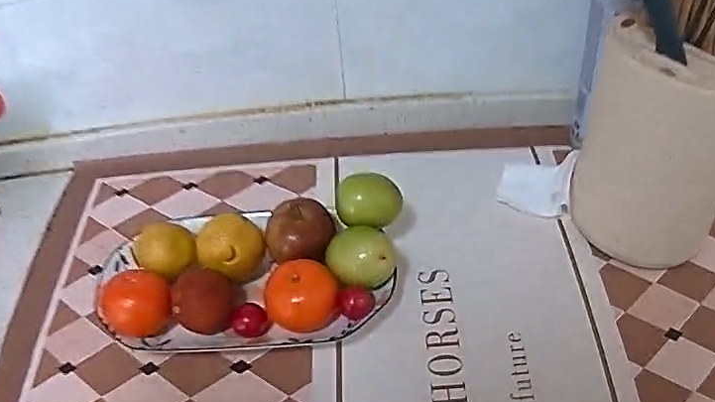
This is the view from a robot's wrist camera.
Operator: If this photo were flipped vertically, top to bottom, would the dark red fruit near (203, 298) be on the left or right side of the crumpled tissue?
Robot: left
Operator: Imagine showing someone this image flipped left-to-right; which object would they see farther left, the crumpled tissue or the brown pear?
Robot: the crumpled tissue
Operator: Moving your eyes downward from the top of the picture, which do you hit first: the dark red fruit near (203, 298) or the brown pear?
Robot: the brown pear
